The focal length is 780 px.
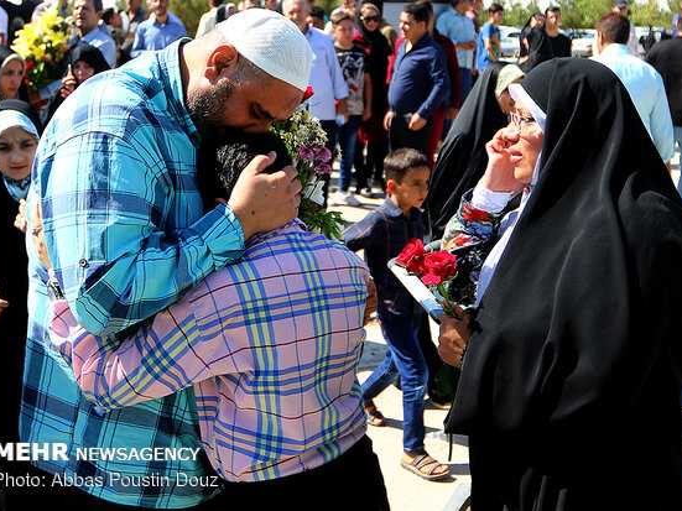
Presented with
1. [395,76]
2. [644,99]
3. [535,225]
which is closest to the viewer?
[535,225]

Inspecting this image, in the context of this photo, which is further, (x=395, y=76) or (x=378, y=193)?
(x=378, y=193)

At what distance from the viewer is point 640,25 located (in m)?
30.4

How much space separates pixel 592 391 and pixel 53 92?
557 cm

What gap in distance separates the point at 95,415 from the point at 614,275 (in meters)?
1.35

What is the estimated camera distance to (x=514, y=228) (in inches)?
84.1

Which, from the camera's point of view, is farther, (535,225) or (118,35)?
(118,35)

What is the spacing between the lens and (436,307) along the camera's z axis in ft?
7.93

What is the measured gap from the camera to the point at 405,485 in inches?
153

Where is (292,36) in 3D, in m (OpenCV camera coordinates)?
(-0.12, -0.56, 1.99)

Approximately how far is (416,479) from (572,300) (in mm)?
2301

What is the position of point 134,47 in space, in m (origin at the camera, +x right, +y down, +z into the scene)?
(-2.78, -2.80, 10.49)

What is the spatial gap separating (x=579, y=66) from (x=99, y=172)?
1.29 m

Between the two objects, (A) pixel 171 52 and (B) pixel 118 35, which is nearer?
(A) pixel 171 52

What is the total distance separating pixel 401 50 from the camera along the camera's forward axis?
28.0 ft

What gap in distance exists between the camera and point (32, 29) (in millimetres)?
6276

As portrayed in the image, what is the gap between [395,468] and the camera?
405cm

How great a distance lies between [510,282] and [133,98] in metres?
1.08

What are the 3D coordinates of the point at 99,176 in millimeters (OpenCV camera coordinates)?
(-544, -179, 1759)

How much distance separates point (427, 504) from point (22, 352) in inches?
78.0

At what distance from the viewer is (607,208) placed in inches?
74.5

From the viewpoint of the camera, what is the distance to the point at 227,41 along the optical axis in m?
1.98

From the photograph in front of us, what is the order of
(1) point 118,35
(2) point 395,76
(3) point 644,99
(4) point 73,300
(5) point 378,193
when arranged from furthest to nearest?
(1) point 118,35, (5) point 378,193, (2) point 395,76, (3) point 644,99, (4) point 73,300
